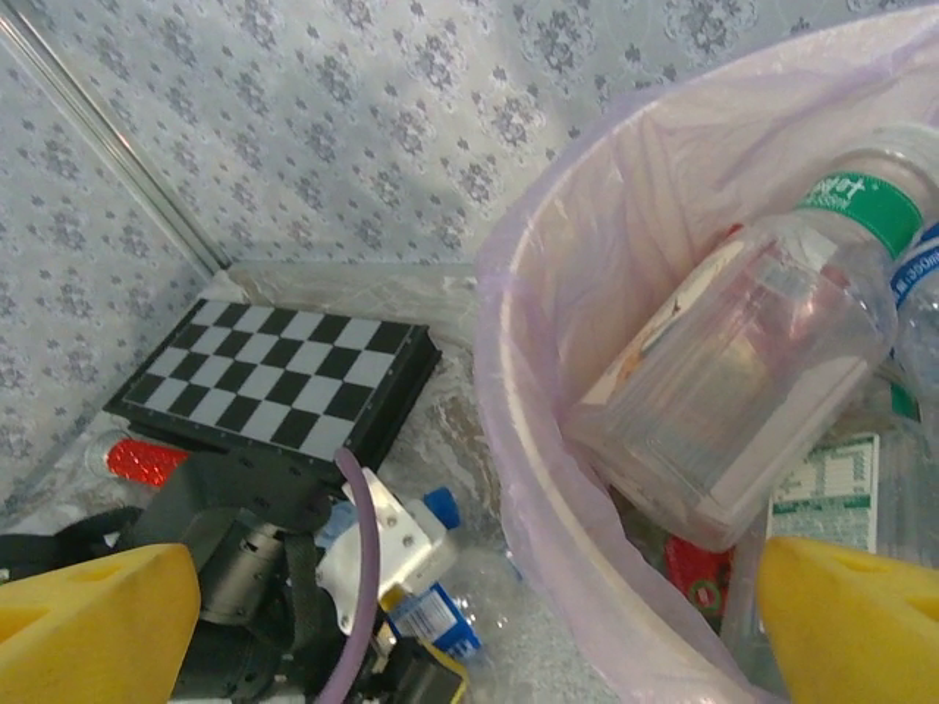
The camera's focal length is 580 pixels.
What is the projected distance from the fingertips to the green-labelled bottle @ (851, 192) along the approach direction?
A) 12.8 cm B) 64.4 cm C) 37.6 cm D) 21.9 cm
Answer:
A
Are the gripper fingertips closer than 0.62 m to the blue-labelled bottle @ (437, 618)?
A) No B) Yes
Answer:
B
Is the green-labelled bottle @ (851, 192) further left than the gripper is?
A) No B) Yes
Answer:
A
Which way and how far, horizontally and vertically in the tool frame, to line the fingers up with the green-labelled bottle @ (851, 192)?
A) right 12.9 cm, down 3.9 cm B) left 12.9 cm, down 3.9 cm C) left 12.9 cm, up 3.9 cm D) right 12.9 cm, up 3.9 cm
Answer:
D
